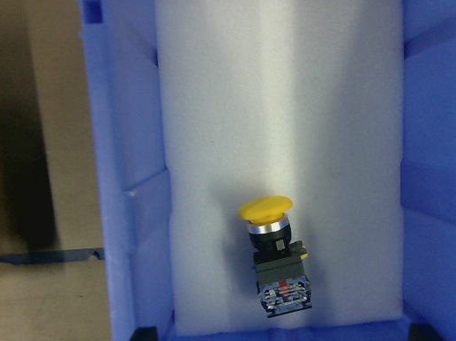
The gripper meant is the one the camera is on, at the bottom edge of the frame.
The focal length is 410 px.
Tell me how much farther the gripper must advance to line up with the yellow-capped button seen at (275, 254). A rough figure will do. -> Approx. 118 millimetres
